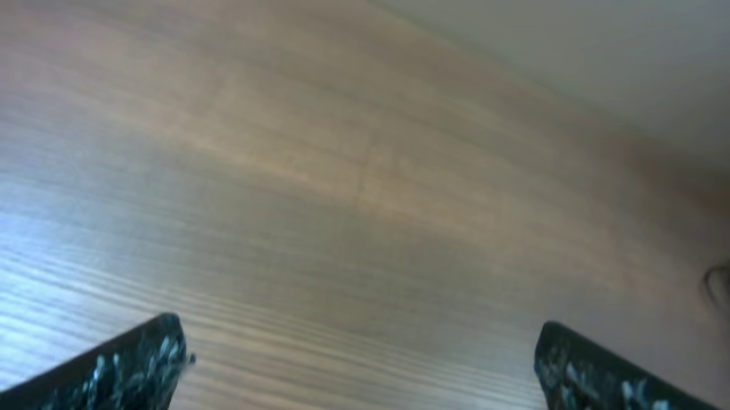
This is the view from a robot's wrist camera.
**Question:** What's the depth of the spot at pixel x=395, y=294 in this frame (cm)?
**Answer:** approximately 31.9 centimetres

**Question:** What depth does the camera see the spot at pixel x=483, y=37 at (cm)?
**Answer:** approximately 61.0 centimetres

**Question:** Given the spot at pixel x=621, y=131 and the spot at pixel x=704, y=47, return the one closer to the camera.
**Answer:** the spot at pixel x=704, y=47

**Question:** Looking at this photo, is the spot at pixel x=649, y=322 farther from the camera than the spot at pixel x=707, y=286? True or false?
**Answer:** false

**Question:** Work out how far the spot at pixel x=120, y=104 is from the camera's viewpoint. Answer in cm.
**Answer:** approximately 31.0 centimetres

